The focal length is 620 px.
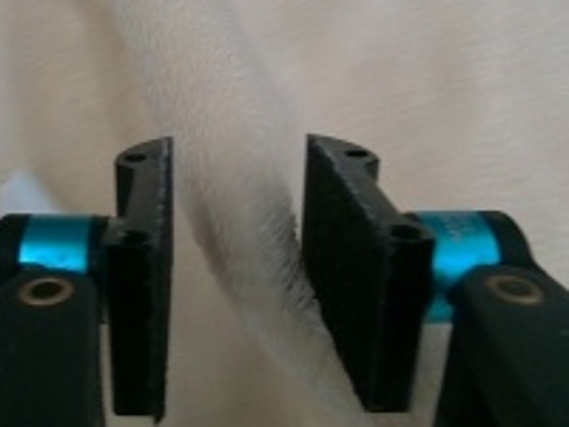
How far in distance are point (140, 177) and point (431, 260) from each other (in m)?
0.04

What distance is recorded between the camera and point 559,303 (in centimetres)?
7.4

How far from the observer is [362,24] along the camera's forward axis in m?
0.20

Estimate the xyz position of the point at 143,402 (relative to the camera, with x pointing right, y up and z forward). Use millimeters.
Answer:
(-19, -25, 82)

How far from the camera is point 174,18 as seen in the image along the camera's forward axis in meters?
0.15

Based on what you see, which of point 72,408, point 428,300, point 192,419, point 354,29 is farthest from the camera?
point 354,29

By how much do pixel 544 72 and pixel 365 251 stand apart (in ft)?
0.46

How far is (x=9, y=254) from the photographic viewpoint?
75 mm

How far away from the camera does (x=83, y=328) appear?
0.06 m

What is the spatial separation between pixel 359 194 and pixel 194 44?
0.08 m

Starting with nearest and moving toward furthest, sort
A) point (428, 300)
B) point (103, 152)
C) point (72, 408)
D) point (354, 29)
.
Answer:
point (72, 408)
point (428, 300)
point (103, 152)
point (354, 29)

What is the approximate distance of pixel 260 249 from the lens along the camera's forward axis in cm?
12.9

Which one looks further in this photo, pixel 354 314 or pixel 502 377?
pixel 354 314

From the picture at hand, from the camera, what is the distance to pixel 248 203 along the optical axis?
0.442ft

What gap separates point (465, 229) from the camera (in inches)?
3.51

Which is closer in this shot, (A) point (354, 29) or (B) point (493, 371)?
(B) point (493, 371)

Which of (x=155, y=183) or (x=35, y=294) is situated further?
(x=155, y=183)

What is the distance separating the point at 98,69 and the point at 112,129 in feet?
0.08

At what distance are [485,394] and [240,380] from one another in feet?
0.28

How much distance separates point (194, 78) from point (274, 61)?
5.3 cm

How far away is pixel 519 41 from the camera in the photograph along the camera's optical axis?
205 millimetres

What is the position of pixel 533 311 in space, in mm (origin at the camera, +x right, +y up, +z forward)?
(26, -10, 72)

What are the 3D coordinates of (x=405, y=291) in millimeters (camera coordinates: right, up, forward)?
(15, -10, 84)
